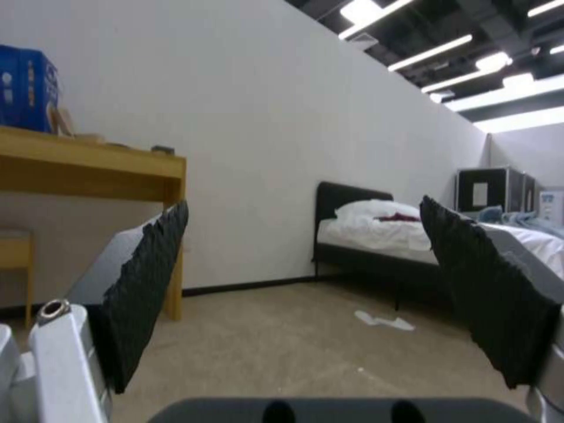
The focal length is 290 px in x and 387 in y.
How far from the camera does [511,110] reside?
22.309ft

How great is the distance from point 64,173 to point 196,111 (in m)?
0.951

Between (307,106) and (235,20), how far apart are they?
3.040ft

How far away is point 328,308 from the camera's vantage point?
2231mm

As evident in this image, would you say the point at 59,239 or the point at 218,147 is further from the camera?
the point at 218,147

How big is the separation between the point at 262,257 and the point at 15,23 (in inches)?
79.92

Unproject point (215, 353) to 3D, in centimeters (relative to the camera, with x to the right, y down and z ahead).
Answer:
(-33.9, 52.6, 142.4)

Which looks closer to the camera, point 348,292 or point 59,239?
point 59,239

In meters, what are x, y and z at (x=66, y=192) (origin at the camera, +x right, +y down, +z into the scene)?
(-1.343, -0.097, 1.761)

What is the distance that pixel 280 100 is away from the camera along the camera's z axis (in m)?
2.752

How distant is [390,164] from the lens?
3.823 meters

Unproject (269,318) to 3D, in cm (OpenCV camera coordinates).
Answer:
(-9.1, 53.3, 193.1)

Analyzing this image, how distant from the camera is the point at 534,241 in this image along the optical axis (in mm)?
1621

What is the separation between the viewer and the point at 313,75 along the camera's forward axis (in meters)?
2.978

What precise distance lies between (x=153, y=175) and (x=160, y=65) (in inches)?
29.01

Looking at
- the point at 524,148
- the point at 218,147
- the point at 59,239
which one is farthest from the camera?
the point at 524,148

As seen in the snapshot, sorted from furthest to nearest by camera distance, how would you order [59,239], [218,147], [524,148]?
[524,148] > [218,147] > [59,239]

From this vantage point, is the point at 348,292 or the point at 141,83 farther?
the point at 348,292

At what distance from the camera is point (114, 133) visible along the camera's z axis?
1946 mm

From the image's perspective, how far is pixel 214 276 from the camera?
2.396 metres

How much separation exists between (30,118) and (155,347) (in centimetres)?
105.8

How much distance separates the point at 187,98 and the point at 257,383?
5.603 ft

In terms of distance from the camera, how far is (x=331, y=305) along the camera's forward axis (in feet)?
7.543
